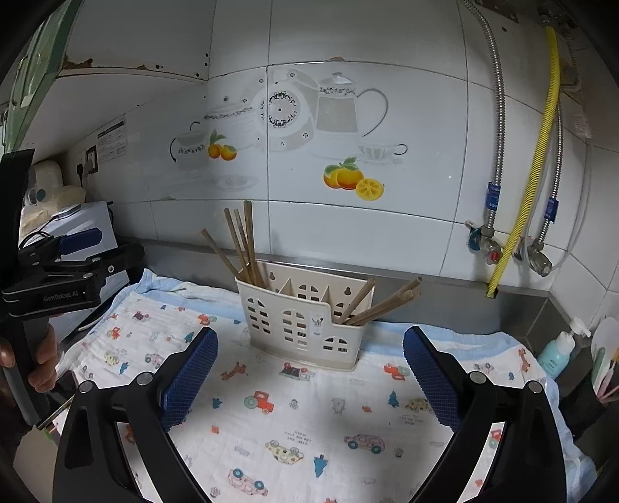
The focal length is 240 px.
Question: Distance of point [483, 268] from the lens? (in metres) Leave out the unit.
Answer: 0.372

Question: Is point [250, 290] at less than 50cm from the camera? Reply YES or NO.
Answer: YES.

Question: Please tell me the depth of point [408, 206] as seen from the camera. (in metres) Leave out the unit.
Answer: 0.363

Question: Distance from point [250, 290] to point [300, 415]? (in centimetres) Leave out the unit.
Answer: 19.6

